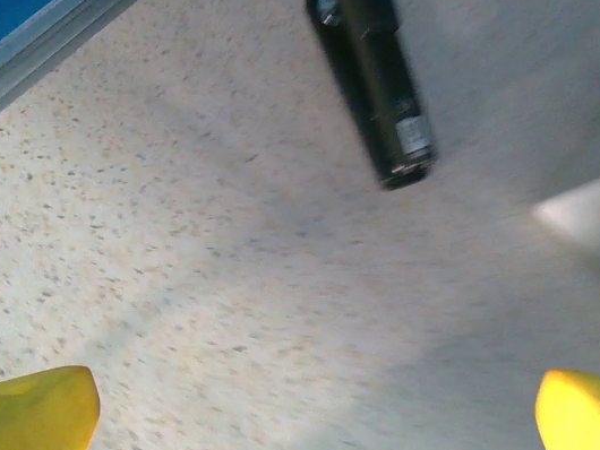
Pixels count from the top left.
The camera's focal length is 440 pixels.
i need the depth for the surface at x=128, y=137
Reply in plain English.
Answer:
I'd say 28 cm.
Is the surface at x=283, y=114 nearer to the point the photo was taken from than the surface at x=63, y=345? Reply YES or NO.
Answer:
NO
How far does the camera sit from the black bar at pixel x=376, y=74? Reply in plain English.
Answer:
26 cm.
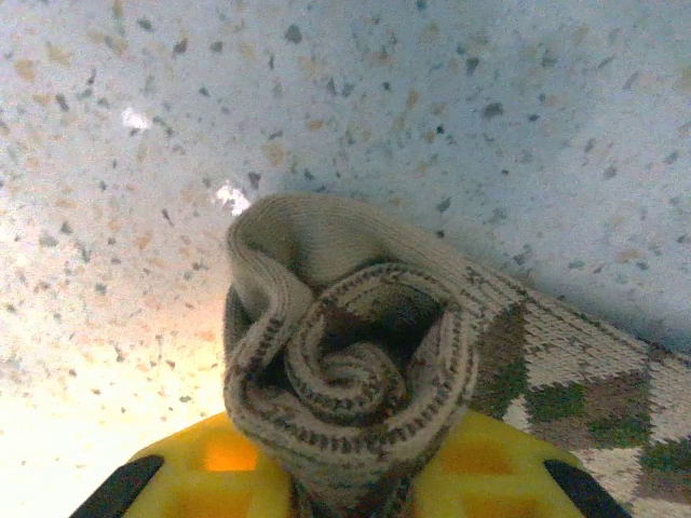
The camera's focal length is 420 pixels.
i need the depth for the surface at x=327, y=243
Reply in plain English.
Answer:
I'd say 8 cm.
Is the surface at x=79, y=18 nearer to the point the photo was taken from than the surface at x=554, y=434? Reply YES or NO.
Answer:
YES
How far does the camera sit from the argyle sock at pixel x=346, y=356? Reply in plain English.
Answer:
7 cm.
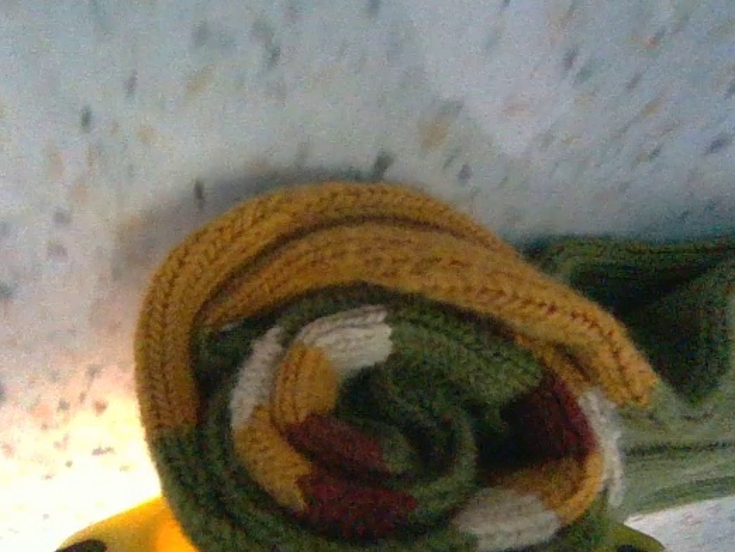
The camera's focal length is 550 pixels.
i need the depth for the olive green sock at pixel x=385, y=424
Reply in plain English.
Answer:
I'd say 7 cm.
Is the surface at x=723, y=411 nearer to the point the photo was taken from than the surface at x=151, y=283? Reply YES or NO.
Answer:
NO
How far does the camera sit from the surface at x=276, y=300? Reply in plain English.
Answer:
6 cm.
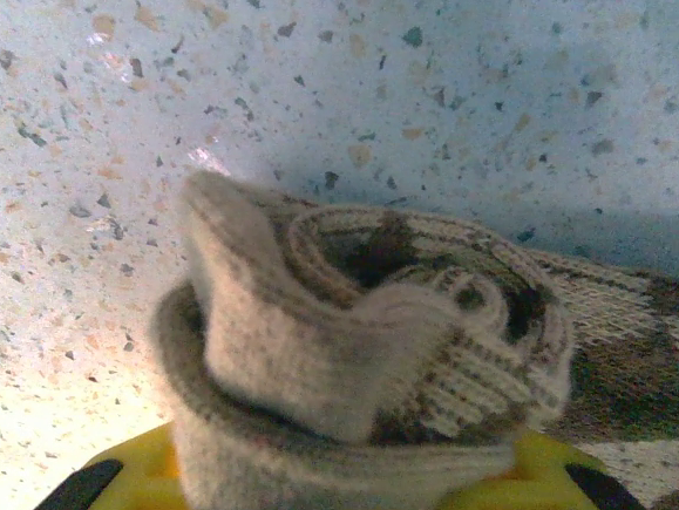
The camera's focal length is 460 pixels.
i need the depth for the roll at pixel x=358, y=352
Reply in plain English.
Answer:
I'd say 6 cm.
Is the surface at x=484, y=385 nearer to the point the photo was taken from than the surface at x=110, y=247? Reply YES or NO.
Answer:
YES
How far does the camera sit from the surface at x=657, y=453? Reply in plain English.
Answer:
9 cm.
